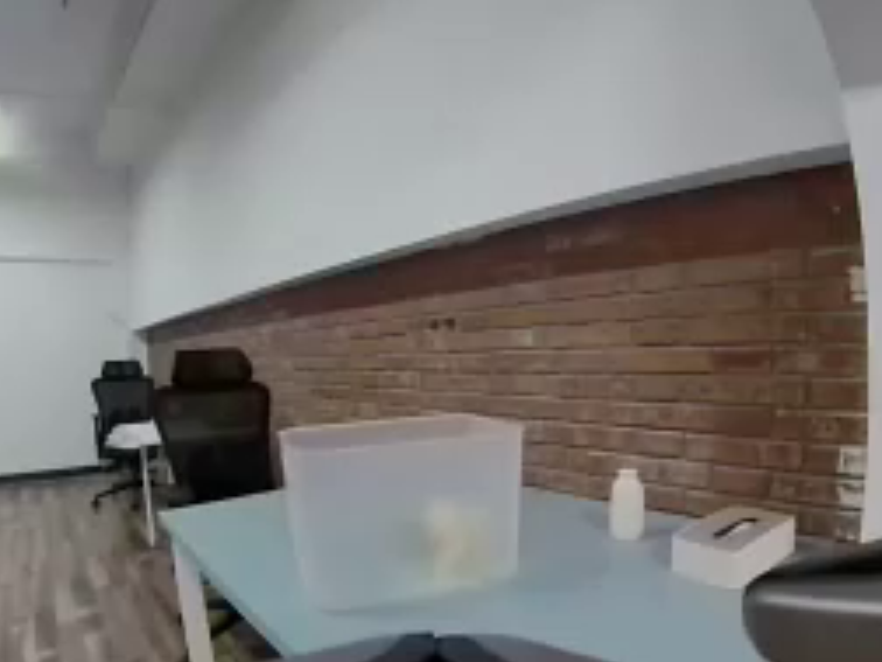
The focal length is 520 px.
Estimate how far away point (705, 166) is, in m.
0.815
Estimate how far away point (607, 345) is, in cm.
112.8
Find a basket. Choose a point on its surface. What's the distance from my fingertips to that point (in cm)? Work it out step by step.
Where the fingertips would meet: pixel (448, 617), depth ≈ 11.0 cm
Basket: pixel (397, 506), depth ≈ 71.1 cm
Ahead = object depth − fingertip depth = 71.1 − 11.0 = 60.1 cm
Right of the fingertips ≈ -2.9 cm
Down from the fingertips ≈ 12.7 cm
Total distance = √(ahead² + right² + down²) = √(60.1² + (-2.9)² + 12.7²) = 61.5 cm
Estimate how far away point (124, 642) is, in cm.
175.8
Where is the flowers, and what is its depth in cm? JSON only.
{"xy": [460, 534], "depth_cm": 74.9}
